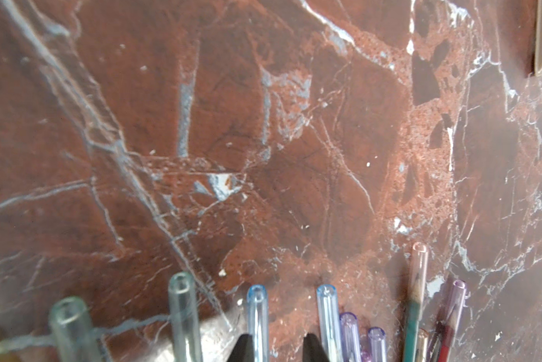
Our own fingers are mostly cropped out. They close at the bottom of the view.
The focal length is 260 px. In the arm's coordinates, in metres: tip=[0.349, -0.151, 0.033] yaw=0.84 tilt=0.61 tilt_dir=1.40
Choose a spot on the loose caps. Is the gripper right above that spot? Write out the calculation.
Loose caps: at (185, 342)
Spot straight below the gripper: (254, 319)
Error right in the picture ~ -0.028 m
Error up in the picture ~ -0.001 m
Picture right, in the arm's axes = (cos(yaw), sin(yaw)) = (cos(0.84), sin(0.84)) = (0.667, 0.745)
Picture up, in the arm's axes = (-sin(yaw), cos(yaw)) = (-0.745, 0.667)
Move = error right * picture right + error up * picture up = -0.028 * (0.667, 0.745) + (-0.001) * (-0.745, 0.667) = (-0.018, -0.022) m
Target = tip + move = (0.349, -0.151) + (-0.018, -0.022) = (0.331, -0.173) m
Length of the move = sqrt((-0.018)**2 + (-0.022)**2) = 0.028 m
Lined up (within 0.02 m)? 0.028 >= 0.02, so no
